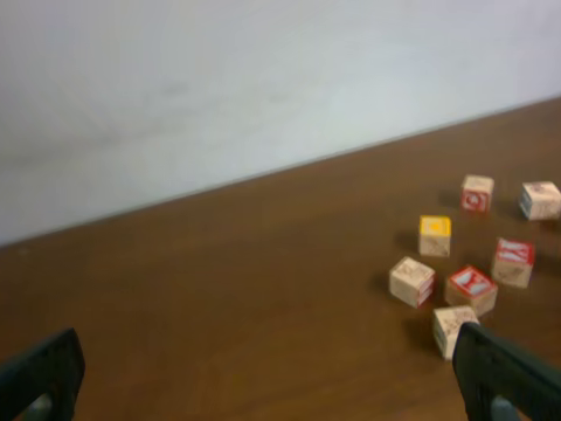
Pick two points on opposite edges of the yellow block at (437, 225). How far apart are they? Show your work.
Real size ~ 3.0 cm
Endpoints: (421, 224), (450, 226)
Size in pixels = sqrt((450 - 421)**2 + (226 - 224)**2) = 29 px
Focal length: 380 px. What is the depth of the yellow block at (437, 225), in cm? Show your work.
Depth = focal length * real size / size in pixels = 380 * 3.0 / 29 = 39.3 cm
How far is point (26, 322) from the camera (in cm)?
47.2
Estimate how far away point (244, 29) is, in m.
0.53
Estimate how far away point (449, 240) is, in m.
0.41
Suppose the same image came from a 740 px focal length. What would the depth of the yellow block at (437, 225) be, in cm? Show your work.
Depth = focal length * real size / size in pixels = 740 * 3.0 / 29 = 76.6 cm
